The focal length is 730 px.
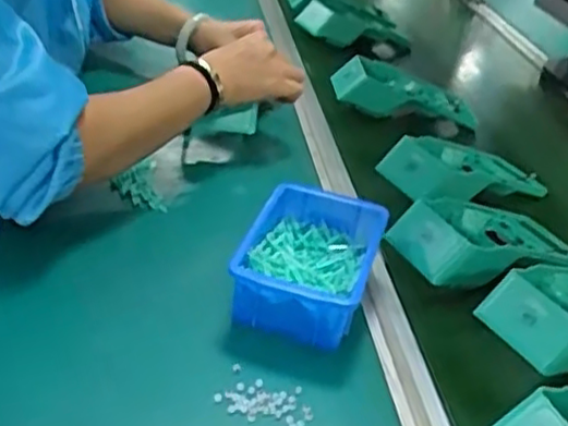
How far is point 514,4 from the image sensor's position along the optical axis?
90.37 inches

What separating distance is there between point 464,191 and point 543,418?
33.6cm

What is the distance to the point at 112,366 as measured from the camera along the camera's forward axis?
0.519 meters

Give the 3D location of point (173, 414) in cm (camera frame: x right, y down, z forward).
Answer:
(-7.3, 13.4, 48.3)

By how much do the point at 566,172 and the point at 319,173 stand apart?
434mm

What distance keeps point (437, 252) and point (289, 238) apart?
12.9cm

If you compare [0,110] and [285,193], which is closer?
[0,110]

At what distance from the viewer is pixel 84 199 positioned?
67.7 centimetres

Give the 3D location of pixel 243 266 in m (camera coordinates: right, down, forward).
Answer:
(-0.029, 0.039, 0.532)

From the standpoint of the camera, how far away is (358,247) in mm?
620

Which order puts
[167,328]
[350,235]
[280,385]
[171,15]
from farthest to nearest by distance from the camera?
[171,15]
[350,235]
[167,328]
[280,385]

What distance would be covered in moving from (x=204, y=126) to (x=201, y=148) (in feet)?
0.078

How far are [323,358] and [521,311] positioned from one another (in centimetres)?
15.9

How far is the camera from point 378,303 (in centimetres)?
59.3

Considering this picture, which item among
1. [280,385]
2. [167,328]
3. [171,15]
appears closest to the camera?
[280,385]

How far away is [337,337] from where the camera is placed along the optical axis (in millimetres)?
537

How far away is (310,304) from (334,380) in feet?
0.184

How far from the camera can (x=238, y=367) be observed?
20.26 inches

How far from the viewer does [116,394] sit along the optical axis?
49.6 centimetres

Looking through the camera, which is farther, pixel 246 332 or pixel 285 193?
pixel 285 193

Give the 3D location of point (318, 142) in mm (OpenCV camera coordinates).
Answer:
(39, -79, 826)

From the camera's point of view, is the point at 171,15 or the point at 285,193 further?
the point at 171,15

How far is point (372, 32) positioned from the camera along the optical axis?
48.37 inches
